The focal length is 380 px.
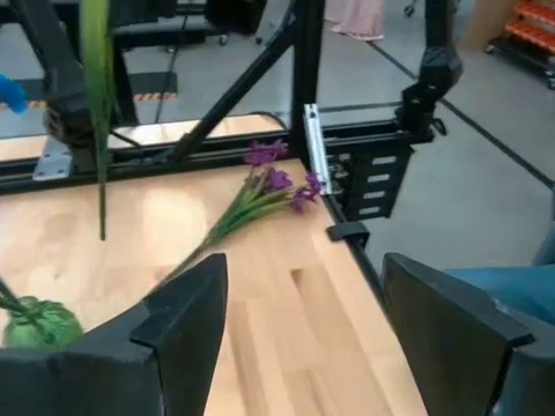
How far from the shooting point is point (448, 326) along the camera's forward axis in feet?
0.242

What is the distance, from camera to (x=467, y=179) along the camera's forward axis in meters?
2.055

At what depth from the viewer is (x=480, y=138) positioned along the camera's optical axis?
239.9cm

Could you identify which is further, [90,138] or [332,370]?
[90,138]

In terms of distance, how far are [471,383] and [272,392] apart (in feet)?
1.139

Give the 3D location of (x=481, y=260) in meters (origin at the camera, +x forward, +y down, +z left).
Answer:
(1.608, 0.225, -0.874)

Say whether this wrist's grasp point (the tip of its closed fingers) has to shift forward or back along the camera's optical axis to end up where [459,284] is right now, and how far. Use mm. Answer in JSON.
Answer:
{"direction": "back", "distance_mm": 28}

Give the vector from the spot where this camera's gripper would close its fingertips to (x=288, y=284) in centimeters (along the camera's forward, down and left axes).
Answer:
(36.7, 7.8, -0.5)

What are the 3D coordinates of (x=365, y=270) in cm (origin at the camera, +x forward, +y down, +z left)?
(49.9, 8.4, -11.7)

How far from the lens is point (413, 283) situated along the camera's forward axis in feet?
0.285

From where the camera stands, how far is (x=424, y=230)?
1.734 meters

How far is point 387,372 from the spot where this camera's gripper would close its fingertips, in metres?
0.344

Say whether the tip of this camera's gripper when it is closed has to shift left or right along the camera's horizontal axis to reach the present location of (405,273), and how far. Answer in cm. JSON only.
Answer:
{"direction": "right", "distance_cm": 2.3}

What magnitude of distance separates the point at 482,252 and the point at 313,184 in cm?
137.1

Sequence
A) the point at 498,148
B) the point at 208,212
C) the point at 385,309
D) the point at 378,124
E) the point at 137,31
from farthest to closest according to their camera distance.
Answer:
the point at 498,148
the point at 137,31
the point at 378,124
the point at 208,212
the point at 385,309

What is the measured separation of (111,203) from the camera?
1.893ft

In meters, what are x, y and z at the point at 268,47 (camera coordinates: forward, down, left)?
(0.559, -0.239, 0.013)

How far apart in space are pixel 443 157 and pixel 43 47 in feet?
7.045

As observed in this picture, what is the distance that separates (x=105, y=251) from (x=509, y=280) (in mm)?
620

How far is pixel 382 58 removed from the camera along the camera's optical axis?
3349 millimetres

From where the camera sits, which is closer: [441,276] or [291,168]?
[441,276]

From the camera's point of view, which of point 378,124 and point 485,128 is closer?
point 378,124

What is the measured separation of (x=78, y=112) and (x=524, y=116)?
2.966 metres

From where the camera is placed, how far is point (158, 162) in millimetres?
631

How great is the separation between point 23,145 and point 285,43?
1.674 feet

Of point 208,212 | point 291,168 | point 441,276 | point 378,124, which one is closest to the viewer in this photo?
point 441,276

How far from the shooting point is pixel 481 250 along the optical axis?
1656mm
